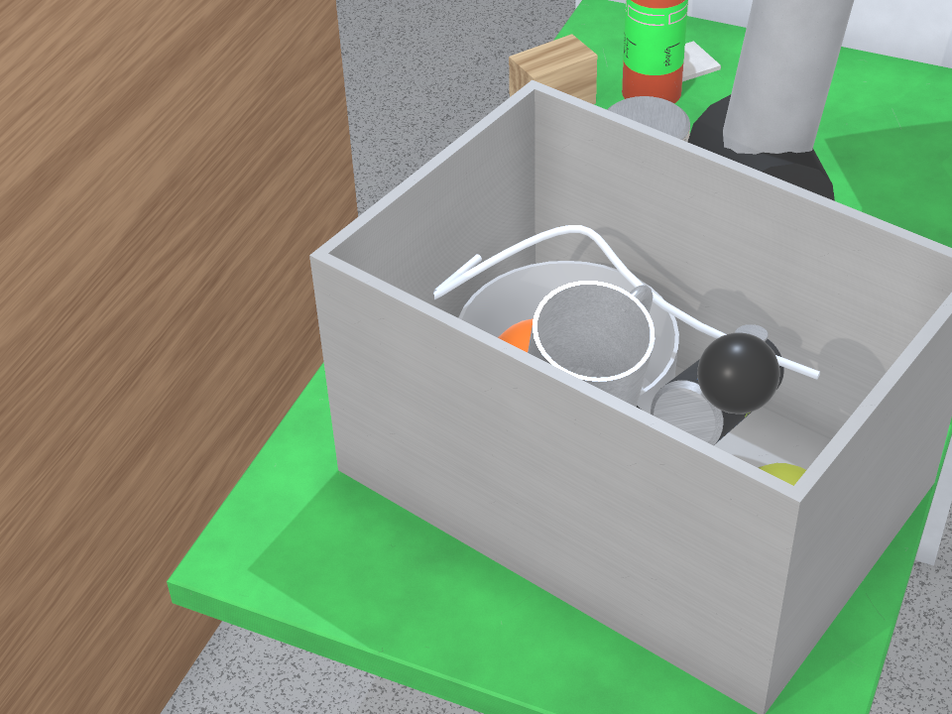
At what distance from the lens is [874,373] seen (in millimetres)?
1166

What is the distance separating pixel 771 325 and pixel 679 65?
435 mm

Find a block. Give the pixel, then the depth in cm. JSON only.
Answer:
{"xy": [556, 67], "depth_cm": 152.7}

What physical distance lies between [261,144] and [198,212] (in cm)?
14.0

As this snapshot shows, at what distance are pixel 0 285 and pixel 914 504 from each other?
818 millimetres

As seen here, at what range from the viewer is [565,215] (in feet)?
4.200

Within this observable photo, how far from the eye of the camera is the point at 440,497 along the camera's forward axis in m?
1.159

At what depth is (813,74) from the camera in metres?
1.197

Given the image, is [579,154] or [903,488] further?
[579,154]

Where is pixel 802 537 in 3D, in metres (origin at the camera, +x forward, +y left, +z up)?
(0.947, -0.197, -0.109)

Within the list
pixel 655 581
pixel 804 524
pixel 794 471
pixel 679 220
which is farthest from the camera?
pixel 679 220

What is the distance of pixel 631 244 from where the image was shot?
4.104ft

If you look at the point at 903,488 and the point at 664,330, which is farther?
the point at 664,330

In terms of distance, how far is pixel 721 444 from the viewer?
1237mm

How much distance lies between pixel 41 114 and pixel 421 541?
55.4 centimetres

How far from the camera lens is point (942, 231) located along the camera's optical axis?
142.1cm

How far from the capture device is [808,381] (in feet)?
3.985

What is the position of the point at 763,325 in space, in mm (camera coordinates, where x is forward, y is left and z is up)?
(1211, -221, 24)
